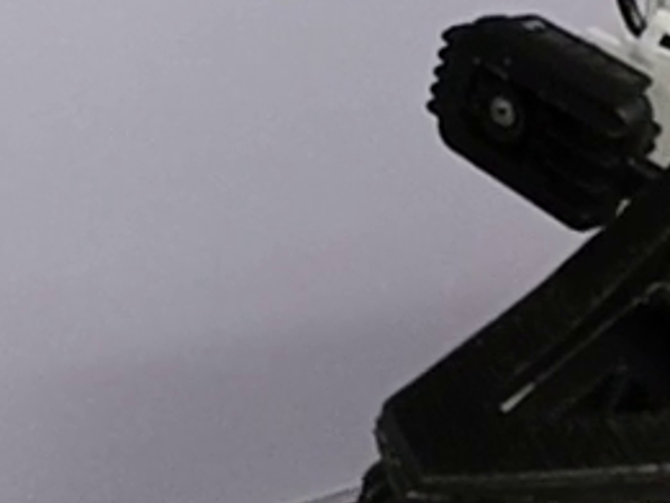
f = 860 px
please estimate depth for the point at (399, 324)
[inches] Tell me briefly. Along the camera's viewing axis, the point at (399, 324) is 25.7in out.
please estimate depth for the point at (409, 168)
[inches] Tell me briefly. Along the camera's viewing axis, the point at (409, 168) is 24.4in out.
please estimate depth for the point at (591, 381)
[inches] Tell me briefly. Along the camera's viewing axis, the point at (591, 381) is 5.4in out.
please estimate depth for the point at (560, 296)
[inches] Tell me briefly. Along the camera's viewing axis, the point at (560, 296) is 4.9in out.
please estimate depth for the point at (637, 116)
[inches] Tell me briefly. Along the camera's viewing axis, the point at (637, 116) is 6.7in out.
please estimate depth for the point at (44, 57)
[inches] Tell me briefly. Along the camera's viewing axis, the point at (44, 57) is 18.9in out.
